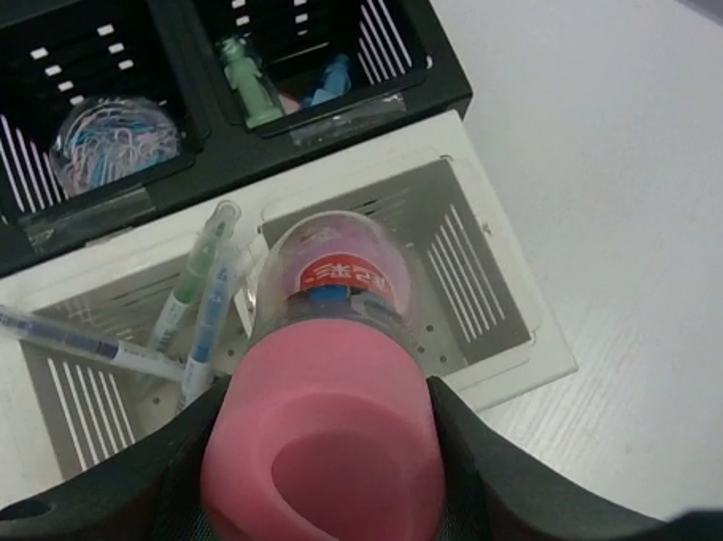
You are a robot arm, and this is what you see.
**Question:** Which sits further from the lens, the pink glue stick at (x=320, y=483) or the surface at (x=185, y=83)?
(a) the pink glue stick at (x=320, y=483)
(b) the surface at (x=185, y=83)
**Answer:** b

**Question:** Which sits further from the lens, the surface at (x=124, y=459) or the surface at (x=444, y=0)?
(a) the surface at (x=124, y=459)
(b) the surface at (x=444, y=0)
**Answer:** b

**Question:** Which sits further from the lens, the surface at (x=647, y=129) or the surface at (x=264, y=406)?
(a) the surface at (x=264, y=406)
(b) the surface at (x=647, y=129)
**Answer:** b

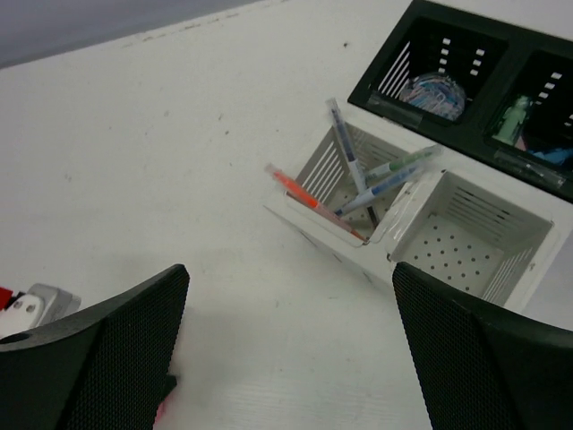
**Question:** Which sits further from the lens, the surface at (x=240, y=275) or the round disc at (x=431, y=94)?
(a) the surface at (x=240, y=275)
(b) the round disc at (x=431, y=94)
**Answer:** a

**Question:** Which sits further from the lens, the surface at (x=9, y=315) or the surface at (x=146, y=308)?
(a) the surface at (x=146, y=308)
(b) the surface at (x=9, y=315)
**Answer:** b

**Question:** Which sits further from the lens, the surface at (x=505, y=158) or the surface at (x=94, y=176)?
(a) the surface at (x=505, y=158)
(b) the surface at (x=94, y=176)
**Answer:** b

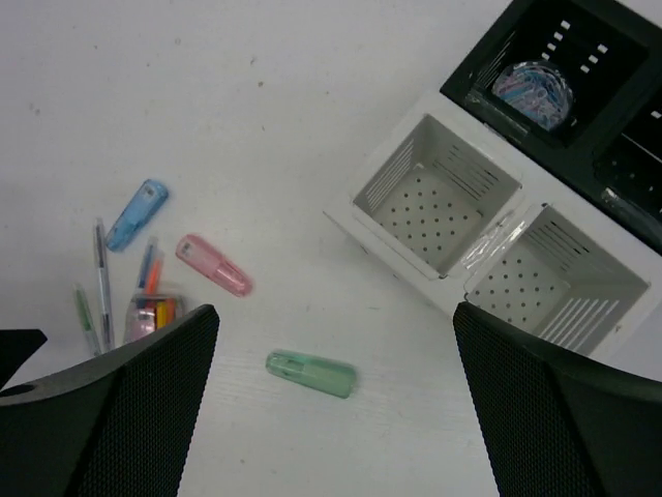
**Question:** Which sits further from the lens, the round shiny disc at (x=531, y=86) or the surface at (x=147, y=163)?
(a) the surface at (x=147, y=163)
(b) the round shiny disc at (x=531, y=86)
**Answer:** a

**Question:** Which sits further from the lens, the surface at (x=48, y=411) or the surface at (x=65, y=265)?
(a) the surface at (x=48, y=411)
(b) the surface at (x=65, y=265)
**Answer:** b

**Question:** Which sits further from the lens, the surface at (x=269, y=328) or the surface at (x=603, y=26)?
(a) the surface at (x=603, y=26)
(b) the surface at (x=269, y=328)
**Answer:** b

